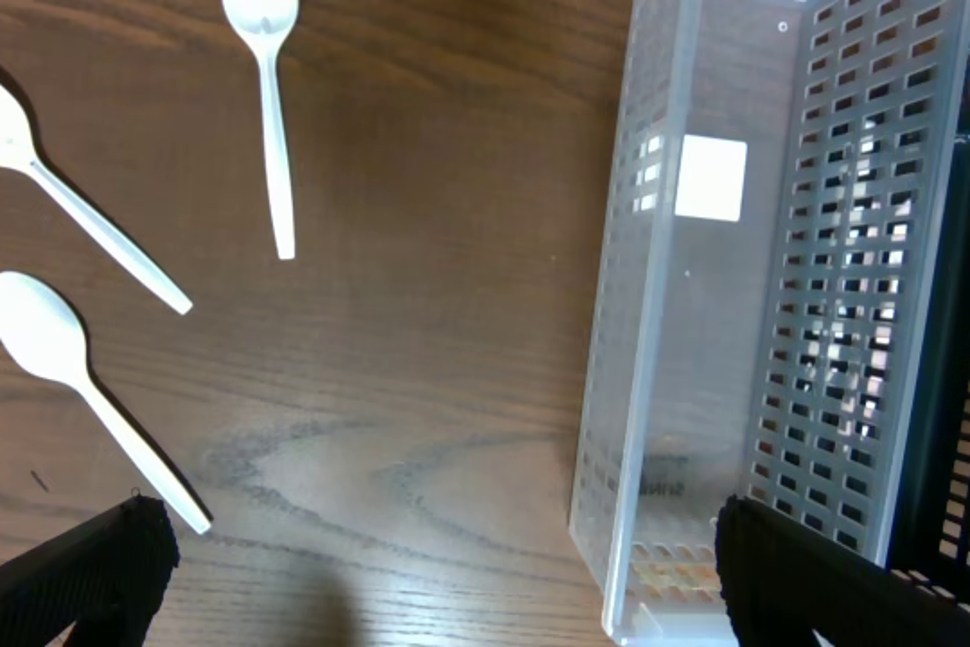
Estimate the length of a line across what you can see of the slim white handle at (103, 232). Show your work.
Physical span ≈ 10.4 cm
Endpoints: (30, 164), (187, 309)
Span in the image = √((187 - 30)² + (309 - 164)²) = 214 px
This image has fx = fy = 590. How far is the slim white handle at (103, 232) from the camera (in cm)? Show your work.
Distance = focal length · physical span / span in the image = 590 · 10.4 / 214 = 28.7 cm
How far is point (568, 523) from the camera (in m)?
0.34
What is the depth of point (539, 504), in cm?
33.7
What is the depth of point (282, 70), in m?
0.30
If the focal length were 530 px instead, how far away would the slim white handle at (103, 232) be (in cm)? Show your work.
Distance = focal length · physical span / span in the image = 530 · 10.4 / 214 = 25.8 cm
